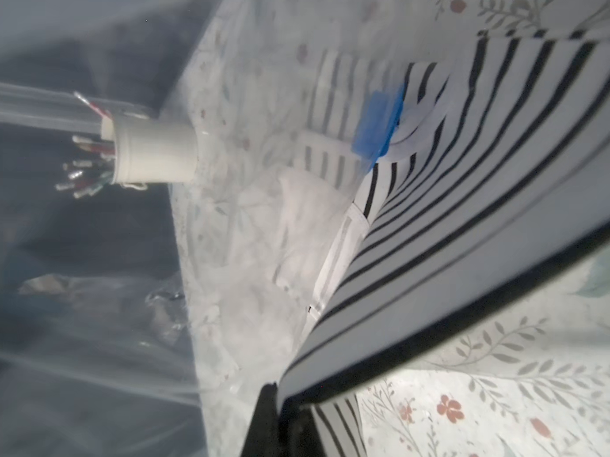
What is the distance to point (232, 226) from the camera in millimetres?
384

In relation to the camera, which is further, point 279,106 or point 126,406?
point 126,406

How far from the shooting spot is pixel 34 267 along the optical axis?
0.448m

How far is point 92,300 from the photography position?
48.6cm

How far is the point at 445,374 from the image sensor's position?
0.661ft

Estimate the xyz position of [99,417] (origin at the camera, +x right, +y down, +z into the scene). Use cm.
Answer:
(-33.7, 28.9, 46.0)

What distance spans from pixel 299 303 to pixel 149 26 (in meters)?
0.428

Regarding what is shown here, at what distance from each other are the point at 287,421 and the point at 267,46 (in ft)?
1.051

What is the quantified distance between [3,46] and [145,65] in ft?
0.592

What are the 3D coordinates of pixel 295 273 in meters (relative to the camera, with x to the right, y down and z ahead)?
(-0.011, 0.043, 0.299)

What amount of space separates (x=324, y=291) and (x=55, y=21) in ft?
1.577

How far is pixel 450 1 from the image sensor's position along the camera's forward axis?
0.182m

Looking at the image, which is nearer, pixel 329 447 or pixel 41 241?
pixel 329 447

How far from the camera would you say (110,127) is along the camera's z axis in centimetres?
38.4

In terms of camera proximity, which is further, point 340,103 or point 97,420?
point 97,420

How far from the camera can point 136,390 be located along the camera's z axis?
496mm

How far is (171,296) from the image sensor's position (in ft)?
1.832

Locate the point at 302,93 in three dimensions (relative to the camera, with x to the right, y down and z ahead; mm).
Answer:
(-3, -114, 274)

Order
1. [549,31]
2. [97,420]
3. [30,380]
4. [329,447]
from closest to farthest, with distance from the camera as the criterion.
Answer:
1. [329,447]
2. [549,31]
3. [30,380]
4. [97,420]

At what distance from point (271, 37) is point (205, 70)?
150 mm

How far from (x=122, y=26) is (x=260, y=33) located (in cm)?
24.9

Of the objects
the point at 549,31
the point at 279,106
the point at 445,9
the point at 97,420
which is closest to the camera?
the point at 549,31

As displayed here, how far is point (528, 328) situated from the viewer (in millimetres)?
167
